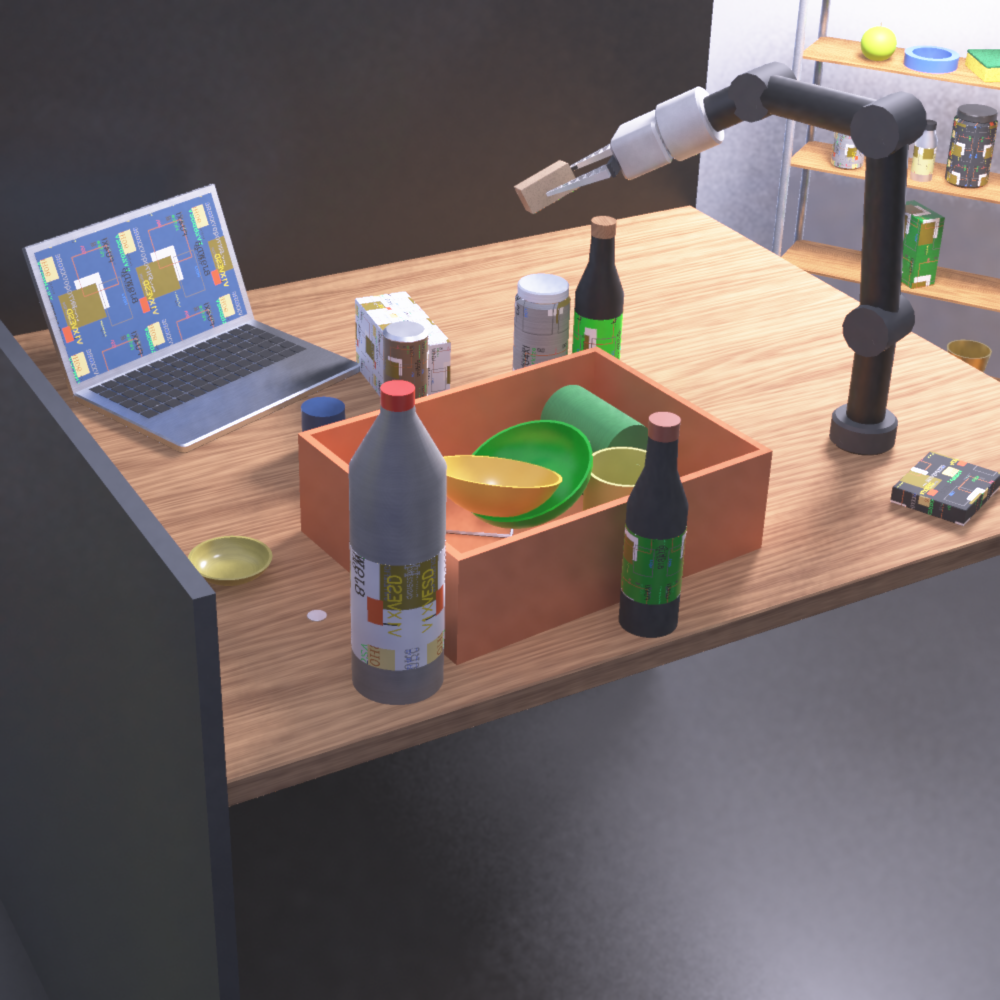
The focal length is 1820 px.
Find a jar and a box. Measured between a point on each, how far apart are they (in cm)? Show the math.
Jar: pixel (540, 320), depth ~ 220.0 cm
Box: pixel (544, 184), depth ~ 232.6 cm
Gap across the image ~ 18.6 cm
Depth gap = 232.6 - 220.0 = 12.6 cm
Straight-line distance = sqrt(gap across the image**2 + depth gap**2) = sqrt(18.6**2 + 12.6**2) = 22.5 cm
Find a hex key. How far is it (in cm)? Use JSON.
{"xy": [480, 533], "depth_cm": 197.3}
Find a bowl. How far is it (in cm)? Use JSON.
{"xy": [497, 495], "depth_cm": 179.1}
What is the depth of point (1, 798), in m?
2.510
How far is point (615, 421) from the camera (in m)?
1.990
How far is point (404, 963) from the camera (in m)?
2.630
